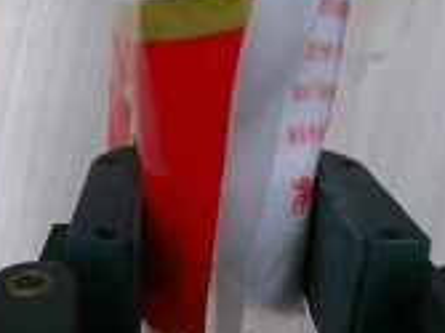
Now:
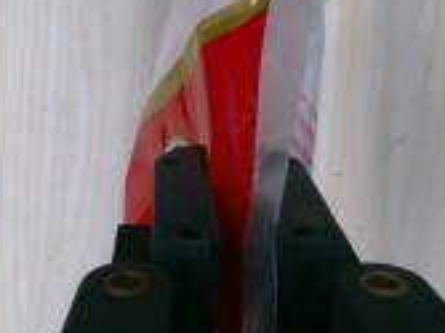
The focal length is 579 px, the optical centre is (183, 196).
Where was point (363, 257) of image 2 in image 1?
hidden
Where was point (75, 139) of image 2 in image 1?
out of view
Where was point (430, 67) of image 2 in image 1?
out of view
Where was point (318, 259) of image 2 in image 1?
on the gripper
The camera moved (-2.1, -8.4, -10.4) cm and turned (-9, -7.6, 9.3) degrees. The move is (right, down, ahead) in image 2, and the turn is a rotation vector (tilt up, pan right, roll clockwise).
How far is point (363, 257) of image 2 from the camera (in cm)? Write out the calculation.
Match in image 1: hidden, so can't triangulate
Estimated depth ≈ 33.9 cm
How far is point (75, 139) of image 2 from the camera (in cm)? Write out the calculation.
Match in image 1: out of view, so can't triangulate
Estimated depth ≈ 37.2 cm
